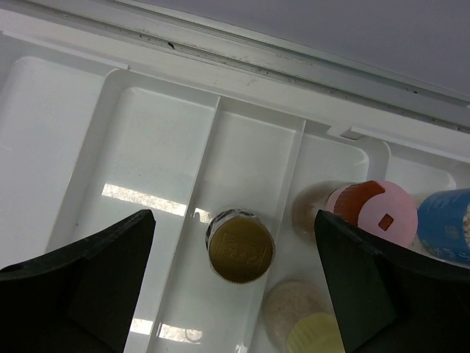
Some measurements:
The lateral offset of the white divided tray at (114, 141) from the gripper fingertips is 11.5 centimetres left.
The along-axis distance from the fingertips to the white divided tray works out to 12.6 centimetres.
